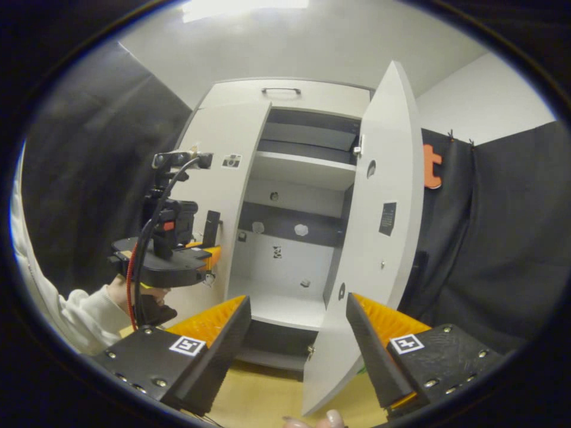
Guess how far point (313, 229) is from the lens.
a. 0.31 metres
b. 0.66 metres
b
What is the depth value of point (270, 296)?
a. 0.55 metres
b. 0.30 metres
a
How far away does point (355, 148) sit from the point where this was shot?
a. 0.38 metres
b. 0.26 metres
a
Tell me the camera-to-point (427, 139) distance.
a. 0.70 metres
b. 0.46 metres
a
